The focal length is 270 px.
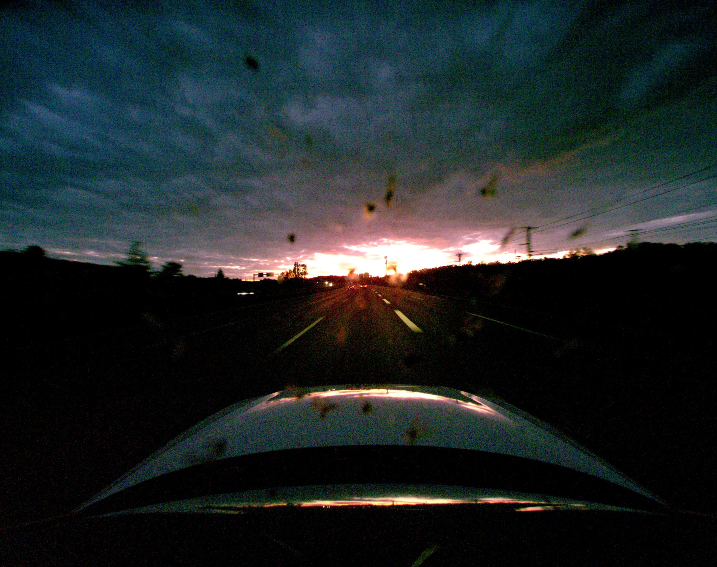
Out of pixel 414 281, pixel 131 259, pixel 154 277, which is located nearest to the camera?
pixel 131 259

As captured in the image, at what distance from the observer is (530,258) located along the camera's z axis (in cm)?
5048

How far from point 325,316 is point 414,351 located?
25.8 ft

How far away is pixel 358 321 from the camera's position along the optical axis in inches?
436

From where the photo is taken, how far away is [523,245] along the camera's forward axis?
51005 mm

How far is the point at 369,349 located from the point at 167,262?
60.5 metres

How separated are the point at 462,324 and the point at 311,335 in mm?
5511

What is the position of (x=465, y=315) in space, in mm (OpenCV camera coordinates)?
(4730, 1536, 12497)

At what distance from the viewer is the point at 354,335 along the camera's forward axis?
8140mm

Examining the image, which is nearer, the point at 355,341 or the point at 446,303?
the point at 355,341

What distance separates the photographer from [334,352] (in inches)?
242

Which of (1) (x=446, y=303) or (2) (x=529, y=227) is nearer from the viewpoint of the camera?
(1) (x=446, y=303)

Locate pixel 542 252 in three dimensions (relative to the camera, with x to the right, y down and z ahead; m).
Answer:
(33.47, -5.46, 50.25)

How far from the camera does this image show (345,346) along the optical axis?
6.76 m

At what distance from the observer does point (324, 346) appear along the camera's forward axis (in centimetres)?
674

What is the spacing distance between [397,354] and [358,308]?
11.6 metres

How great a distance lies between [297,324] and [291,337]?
2.76 m

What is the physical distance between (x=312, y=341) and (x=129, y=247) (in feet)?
171

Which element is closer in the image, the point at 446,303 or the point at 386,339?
the point at 386,339

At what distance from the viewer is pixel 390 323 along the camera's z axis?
34.5 ft

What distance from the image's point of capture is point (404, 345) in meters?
6.65

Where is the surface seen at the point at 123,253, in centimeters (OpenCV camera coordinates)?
(-3887, -459, 4343)

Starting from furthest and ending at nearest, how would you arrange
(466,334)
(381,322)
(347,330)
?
(381,322) > (347,330) > (466,334)
